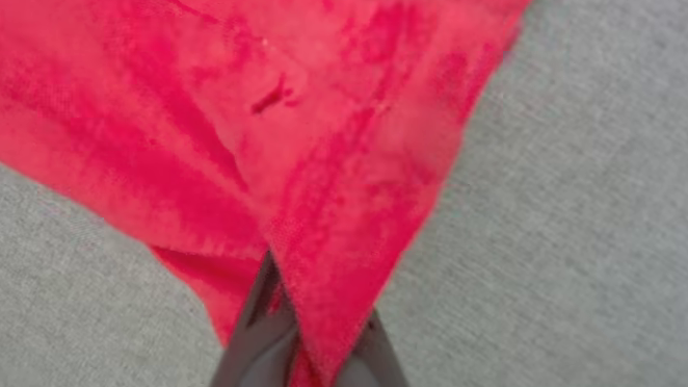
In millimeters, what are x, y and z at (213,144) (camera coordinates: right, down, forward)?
(-41, -16, 156)

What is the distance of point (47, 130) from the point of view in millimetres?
162

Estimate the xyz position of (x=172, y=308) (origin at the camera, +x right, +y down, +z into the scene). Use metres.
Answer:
(-0.059, 0.039, 0.167)

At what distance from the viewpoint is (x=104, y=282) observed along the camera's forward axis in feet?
0.557

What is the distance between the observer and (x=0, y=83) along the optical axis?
0.164 meters

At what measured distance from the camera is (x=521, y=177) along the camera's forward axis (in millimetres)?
161

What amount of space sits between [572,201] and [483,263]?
3.2 cm

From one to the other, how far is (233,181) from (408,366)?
82mm

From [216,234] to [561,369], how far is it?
0.116m

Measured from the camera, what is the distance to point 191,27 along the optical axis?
0.522ft

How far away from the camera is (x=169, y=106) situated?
15.8cm

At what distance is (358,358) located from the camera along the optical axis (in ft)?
0.242

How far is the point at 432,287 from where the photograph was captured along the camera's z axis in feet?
0.535

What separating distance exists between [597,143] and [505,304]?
2.22 inches

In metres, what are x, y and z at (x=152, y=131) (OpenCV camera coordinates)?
(-0.061, -0.020, 0.158)

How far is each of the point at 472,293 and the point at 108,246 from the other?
0.401 ft

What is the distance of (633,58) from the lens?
161mm

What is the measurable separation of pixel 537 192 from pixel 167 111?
0.118 meters
